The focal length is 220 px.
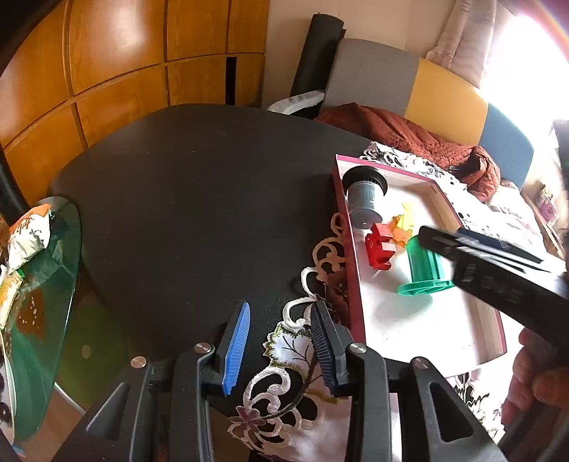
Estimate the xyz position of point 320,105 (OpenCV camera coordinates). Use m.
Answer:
(0.195, -0.682, 0.873)

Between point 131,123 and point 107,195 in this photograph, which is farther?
point 131,123

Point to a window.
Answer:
[526, 53]

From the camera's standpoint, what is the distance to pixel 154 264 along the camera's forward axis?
0.648ft

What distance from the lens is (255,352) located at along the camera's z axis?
0.506 ft

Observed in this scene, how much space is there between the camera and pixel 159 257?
0.203 metres

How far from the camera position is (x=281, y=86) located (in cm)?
114.1

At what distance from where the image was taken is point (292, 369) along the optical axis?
0.477 feet

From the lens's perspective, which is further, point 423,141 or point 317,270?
point 423,141

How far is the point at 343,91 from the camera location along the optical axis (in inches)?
30.94

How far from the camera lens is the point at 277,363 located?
5.79 inches

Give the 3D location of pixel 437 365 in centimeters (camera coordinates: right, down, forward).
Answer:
(14.7, 10.9, 14.3)

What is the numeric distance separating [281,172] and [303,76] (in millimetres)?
959

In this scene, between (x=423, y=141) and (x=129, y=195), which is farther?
(x=423, y=141)

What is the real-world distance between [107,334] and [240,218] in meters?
0.191

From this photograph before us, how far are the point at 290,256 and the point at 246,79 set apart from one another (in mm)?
1260

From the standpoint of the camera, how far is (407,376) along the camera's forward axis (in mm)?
62

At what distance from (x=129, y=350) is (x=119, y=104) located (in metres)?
0.780
